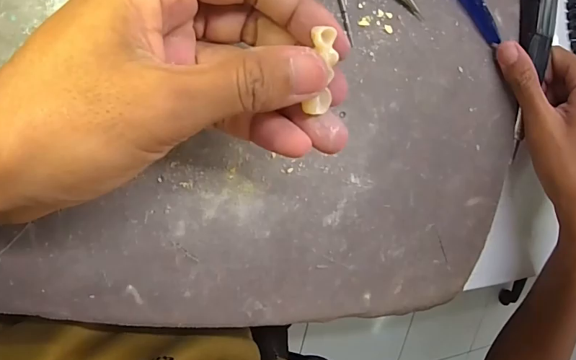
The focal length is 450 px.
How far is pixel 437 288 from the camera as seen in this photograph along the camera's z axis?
276 millimetres

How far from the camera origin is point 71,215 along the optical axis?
0.174m

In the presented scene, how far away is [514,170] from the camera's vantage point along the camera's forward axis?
0.299 m

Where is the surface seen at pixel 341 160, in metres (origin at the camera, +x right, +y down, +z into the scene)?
(0.027, -0.009, 0.222)

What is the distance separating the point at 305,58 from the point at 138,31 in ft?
0.173

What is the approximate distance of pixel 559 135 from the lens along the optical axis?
9.23 inches

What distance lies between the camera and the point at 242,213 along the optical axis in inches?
8.14

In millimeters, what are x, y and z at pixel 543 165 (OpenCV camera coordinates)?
(162, -4, 245)

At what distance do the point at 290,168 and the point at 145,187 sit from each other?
0.223 feet

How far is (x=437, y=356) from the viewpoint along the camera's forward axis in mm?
1598

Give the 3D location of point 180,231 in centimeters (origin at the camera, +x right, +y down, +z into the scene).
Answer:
(-4.8, 2.4, 19.7)

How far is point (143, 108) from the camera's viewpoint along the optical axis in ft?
0.366

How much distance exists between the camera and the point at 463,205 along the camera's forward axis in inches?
10.47

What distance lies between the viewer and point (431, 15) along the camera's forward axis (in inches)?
8.94
